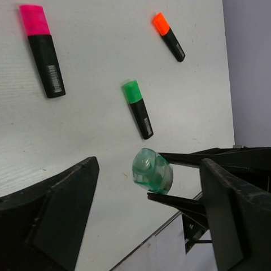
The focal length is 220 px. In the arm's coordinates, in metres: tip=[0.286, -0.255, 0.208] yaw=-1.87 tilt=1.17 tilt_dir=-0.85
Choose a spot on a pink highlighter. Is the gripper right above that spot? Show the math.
Pink highlighter: pixel (42, 50)
Spot straight below the gripper: (133, 161)
Offset right in the picture ≈ -0.001 m
Offset up in the picture ≈ 0.121 m
Picture right, in the arm's axes = (cos(yaw), sin(yaw)) = (cos(-1.87), sin(-1.87)) = (-0.295, -0.956)
Picture up, in the arm's axes = (-sin(yaw), cos(yaw)) = (0.956, -0.295)
Move = offset right × picture right + offset up × picture up = -0.001 × (-0.295, -0.956) + 0.121 × (0.956, -0.295) = (0.116, -0.035) m
New position = tip + move = (0.286, -0.255) + (0.116, -0.035) = (0.402, -0.290) m
Length of the move = √(0.116² + (-0.035)²) = 0.121 m
Lined up (within 0.02 m)? 0.121 ≥ 0.02, so no
